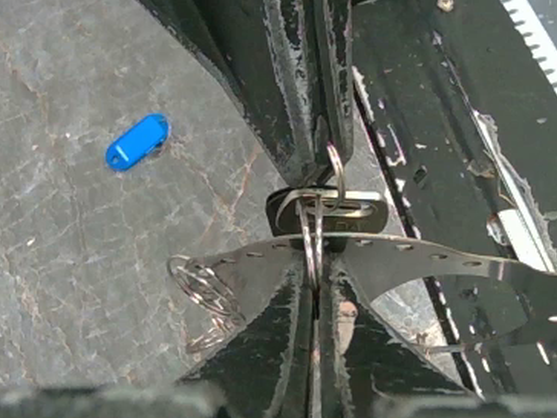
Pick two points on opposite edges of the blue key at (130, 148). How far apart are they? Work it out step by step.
Real size ≈ 4.9 cm
Edges: (108, 166), (167, 120)
Size in pixels = √((167 − 108)² + (166 − 120)²) = 75 px
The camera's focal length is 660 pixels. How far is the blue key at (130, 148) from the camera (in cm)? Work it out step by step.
Distance = focal length × real size ÷ size in pixels = 660 × 4.9 ÷ 75 = 43.1 cm
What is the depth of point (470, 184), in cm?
38.9
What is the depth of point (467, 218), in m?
0.38
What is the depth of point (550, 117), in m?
0.40
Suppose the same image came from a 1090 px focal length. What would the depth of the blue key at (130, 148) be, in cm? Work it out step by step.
Distance = focal length × real size ÷ size in pixels = 1090 × 4.9 ÷ 75 = 71.2 cm
